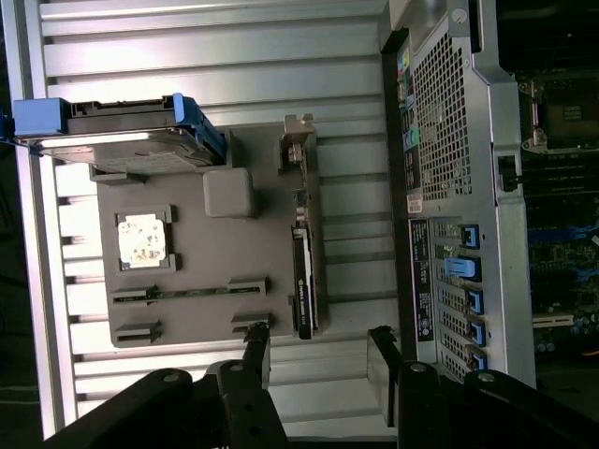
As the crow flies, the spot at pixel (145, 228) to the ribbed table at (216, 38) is 199 millimeters.
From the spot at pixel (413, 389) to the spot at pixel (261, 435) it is 41 millimeters.
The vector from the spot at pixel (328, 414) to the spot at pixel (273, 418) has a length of 334 millimeters.
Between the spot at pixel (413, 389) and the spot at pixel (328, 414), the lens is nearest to the spot at pixel (413, 389).
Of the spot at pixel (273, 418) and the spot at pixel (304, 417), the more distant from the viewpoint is the spot at pixel (304, 417).
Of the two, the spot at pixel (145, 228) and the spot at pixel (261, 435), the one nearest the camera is the spot at pixel (261, 435).
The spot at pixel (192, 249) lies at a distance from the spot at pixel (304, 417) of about 206 millimeters.
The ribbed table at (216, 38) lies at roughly 362 millimeters from the camera.
